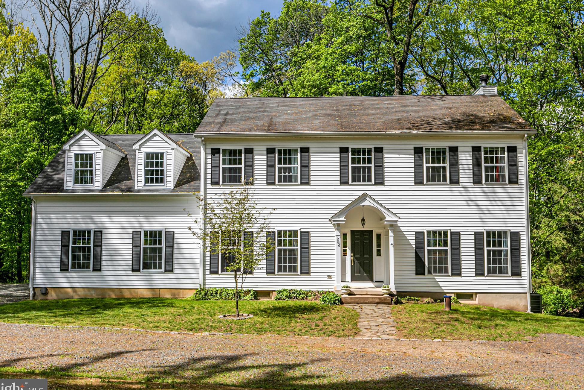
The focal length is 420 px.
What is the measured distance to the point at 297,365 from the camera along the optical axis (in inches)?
347

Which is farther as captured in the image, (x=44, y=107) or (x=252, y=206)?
(x=44, y=107)

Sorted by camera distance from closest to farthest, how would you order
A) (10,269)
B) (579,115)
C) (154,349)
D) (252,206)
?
(154,349), (252,206), (579,115), (10,269)

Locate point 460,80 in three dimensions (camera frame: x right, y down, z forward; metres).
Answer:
(11.69, -7.90, 29.52)

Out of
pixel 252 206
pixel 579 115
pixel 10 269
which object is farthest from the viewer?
pixel 10 269

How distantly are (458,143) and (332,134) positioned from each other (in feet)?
17.1

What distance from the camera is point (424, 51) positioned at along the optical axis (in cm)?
3028

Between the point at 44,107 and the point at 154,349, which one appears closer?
the point at 154,349

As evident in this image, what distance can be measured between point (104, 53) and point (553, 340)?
3329cm

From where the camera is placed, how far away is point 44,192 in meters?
18.2

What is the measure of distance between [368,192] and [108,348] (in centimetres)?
1143

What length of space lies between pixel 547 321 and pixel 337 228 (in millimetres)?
7996

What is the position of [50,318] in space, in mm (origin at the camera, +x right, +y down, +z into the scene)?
(-7916, 4052, 13766)

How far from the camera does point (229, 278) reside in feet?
58.1

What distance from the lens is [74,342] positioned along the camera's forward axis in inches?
418

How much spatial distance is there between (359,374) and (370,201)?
9352 mm

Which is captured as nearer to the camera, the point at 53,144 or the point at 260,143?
the point at 260,143

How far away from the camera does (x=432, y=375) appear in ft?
27.5

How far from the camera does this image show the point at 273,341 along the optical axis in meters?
11.4

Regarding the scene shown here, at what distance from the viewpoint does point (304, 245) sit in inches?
691

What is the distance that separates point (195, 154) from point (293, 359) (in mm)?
12512

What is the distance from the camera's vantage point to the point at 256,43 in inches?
1424

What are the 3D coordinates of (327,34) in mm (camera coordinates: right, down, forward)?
(2658, -12178, 32192)
